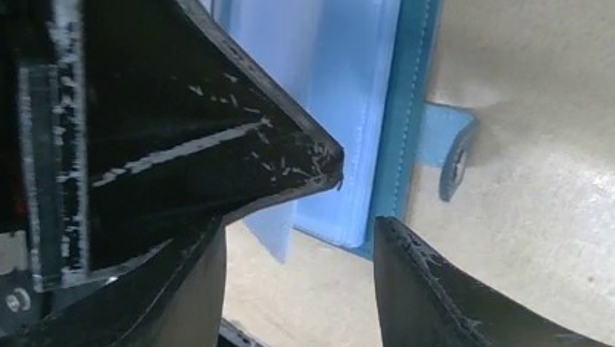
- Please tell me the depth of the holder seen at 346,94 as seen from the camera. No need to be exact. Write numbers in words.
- twenty-two centimetres
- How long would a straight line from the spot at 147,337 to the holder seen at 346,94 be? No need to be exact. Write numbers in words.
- sixteen centimetres
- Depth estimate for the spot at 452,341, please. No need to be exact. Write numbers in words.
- eight centimetres
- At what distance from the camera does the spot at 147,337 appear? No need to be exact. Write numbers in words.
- eight centimetres
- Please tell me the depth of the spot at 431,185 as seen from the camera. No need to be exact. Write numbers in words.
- twenty-three centimetres
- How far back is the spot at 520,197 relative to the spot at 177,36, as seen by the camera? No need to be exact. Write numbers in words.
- eight centimetres
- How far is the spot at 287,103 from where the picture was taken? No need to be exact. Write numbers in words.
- sixteen centimetres
